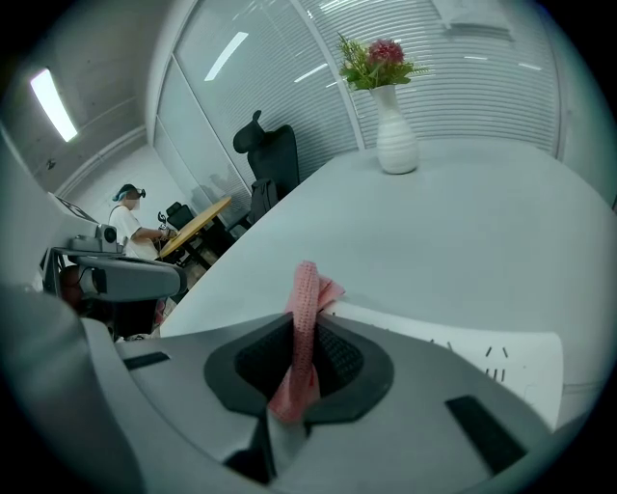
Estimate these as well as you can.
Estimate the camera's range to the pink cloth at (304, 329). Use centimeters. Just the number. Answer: 8.8
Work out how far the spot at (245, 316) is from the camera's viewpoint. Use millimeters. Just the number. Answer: 177
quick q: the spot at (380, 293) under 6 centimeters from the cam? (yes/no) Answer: No
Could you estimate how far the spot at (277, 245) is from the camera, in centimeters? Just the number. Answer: 27.9
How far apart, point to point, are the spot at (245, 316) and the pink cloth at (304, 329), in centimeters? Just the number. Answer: 12.8
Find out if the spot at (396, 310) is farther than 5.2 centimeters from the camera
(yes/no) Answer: Yes
